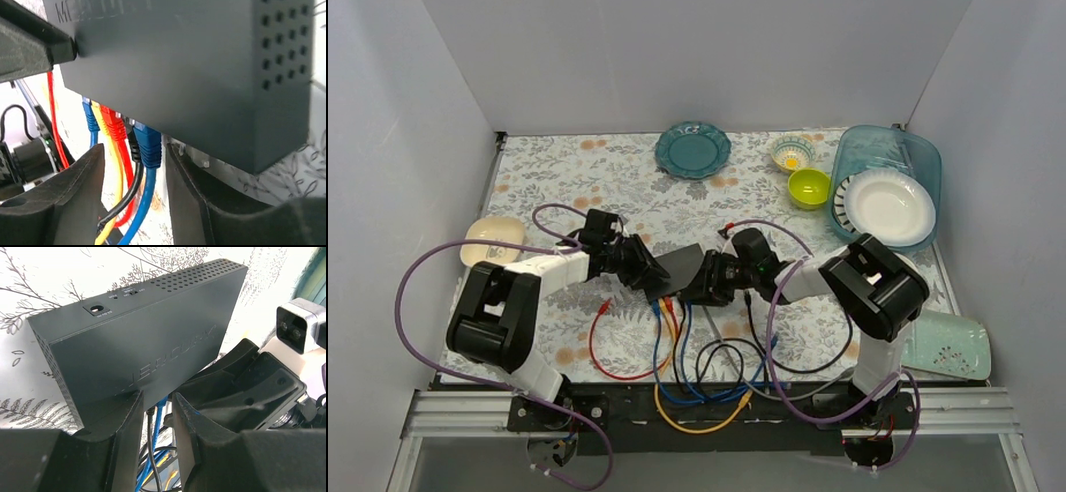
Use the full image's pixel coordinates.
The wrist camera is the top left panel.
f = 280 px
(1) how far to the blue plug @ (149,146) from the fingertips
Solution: approx. 0.9 centimetres
